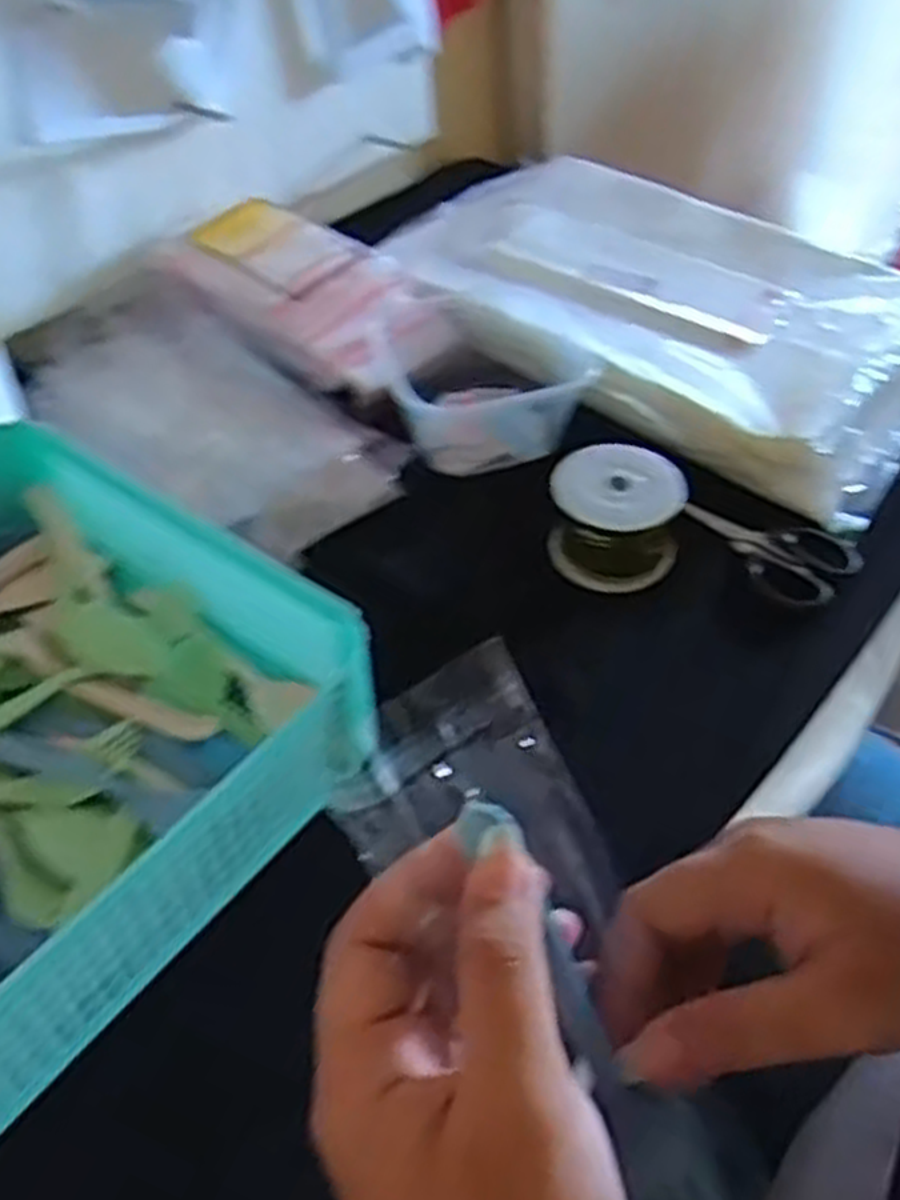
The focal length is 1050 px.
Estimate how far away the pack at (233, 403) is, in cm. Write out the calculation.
Edges: (56, 318), (365, 514)
Actual span ≈ 21.9 cm
Span in the image = √((365 - 56)² + (514 - 318)²) = 366 px
Distance = focal length × actual span / span in the image = 1050 × 21.9 / 366 = 62.8 cm
